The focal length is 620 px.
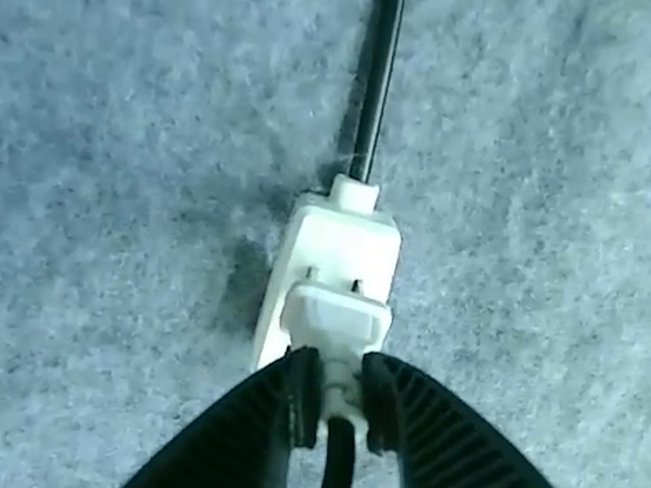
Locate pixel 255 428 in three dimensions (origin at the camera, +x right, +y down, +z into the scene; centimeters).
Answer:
(-1.1, 3.0, 10.2)

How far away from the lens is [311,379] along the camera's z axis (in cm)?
11.8

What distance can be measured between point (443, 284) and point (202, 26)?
0.09 m

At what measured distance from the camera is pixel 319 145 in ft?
0.52

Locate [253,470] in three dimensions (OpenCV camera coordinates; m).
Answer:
(-0.010, 0.033, 0.093)

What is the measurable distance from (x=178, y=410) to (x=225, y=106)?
0.09 m

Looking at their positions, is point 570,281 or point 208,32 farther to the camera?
point 570,281

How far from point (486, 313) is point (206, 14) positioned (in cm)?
11.0

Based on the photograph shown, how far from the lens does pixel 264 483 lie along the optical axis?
92 millimetres

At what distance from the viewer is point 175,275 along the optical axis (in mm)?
170

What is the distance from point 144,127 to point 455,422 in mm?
102

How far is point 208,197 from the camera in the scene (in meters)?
0.16

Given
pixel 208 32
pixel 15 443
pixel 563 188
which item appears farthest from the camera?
pixel 15 443

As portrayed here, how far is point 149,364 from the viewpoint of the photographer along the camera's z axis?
7.06 inches

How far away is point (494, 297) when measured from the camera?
179 millimetres

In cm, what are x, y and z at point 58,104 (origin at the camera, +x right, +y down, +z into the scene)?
(-6.1, -3.2, 15.1)

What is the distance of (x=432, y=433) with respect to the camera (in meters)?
0.10

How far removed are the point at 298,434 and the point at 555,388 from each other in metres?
0.11

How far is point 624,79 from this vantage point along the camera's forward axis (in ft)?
0.51

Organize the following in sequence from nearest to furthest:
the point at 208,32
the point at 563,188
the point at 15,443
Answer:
the point at 208,32, the point at 563,188, the point at 15,443

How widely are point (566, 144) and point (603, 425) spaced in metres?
0.10

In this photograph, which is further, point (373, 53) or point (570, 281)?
point (570, 281)
